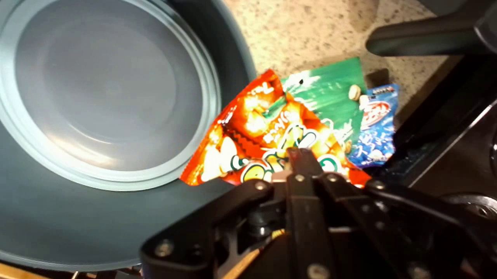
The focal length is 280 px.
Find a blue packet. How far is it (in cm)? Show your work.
Location: (373, 148)
Edge pixels: (366, 167), (390, 84)
Apparent size = √((390 - 366)² + (167 - 84)²) = 86 px
Real size ≈ 11.5 cm
Distance from the camera = focal length × real size / apparent size = 280 × 11.5 / 86 = 37.4 cm
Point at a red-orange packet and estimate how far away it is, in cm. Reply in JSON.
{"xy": [265, 123], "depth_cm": 16.7}
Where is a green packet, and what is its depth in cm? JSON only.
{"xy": [318, 86], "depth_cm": 33.3}
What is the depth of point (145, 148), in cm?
33.3
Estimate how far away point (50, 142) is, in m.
0.311
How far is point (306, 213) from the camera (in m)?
0.095
